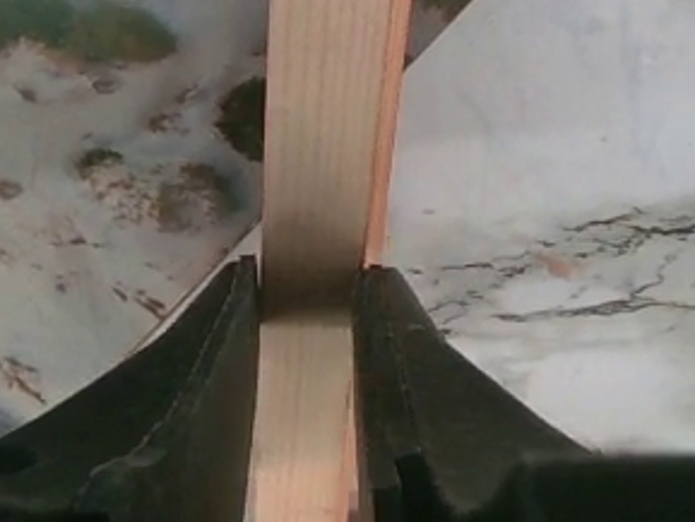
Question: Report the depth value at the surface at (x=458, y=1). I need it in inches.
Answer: 5.8 inches.

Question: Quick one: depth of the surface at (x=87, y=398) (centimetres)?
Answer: 9.3 centimetres.

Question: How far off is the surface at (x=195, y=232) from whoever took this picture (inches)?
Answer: 7.1 inches.

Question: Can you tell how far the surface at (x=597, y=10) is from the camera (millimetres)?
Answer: 157 millimetres.

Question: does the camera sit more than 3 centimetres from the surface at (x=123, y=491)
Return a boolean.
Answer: True

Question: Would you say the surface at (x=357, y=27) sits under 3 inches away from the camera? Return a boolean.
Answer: False

